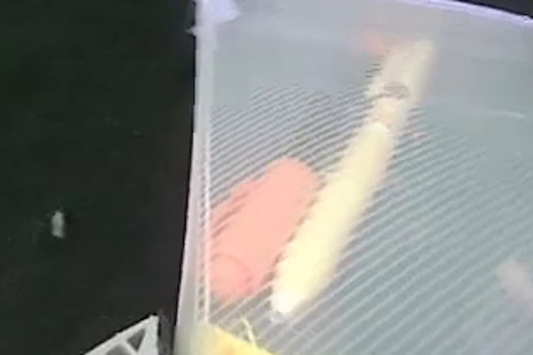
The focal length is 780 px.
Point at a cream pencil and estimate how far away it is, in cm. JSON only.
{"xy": [345, 190], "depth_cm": 22.8}
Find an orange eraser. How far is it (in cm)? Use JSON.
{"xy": [249, 223], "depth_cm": 21.1}
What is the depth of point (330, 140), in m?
0.240
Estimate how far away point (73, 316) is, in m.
0.242
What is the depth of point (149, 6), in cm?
24.9
